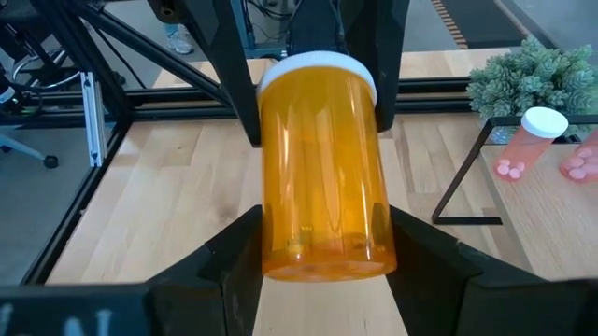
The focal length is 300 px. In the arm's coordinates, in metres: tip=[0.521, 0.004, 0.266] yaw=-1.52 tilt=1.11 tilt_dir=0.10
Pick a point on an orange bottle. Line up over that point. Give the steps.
Orange bottle: at (580, 164)
Where the gripper would land: (328, 216)
Error right in the image ≈ 0.211 m
Error up in the image ≈ 0.106 m
Image right, in the arm's axes = (cos(yaw), sin(yaw)) = (cos(-1.52), sin(-1.52)) = (0.051, -0.999)
Image up, in the arm's axes = (-sin(yaw), cos(yaw)) = (0.999, 0.051)
Move = error right × image right + error up × image up = 0.211 × (0.051, -0.999) + 0.106 × (0.999, 0.051) = (0.117, -0.205) m
Target = tip + move = (0.521, 0.004) + (0.117, -0.205) = (0.638, -0.201) m
Length of the move = √(0.117² + (-0.205)²) = 0.236 m
Already lined up (within 0.02 m)? 0.236 ≥ 0.02, so no
